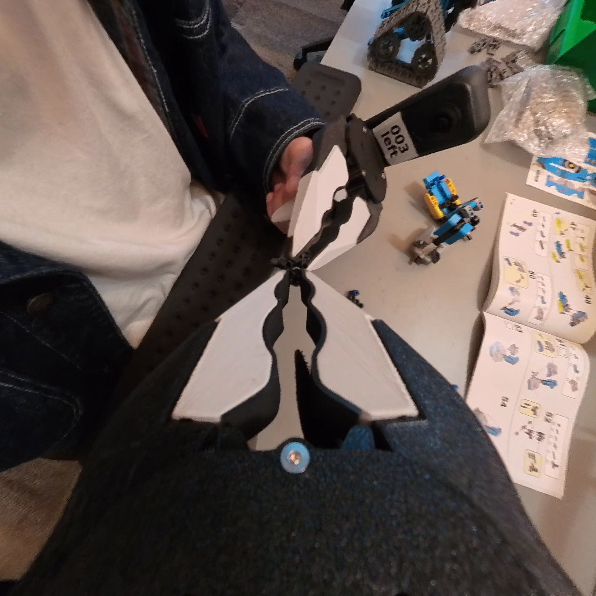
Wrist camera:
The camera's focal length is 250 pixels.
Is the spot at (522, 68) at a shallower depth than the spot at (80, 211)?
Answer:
no
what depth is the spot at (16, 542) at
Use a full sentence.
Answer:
The spot at (16, 542) lies at roughly 86.3 cm from the camera.
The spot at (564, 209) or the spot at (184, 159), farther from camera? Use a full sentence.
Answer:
Checking the spot at (564, 209) against the spot at (184, 159), the farther from the camera turns out to be the spot at (564, 209).
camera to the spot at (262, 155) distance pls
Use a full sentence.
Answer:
Seen from the camera, the spot at (262, 155) lies at a depth of 27.2 cm.
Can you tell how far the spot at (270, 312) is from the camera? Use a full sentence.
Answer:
The photo places the spot at (270, 312) at a depth of 10.0 cm.
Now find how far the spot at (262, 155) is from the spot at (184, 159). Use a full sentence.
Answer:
The distance from the spot at (184, 159) to the spot at (262, 155) is 9.3 cm.
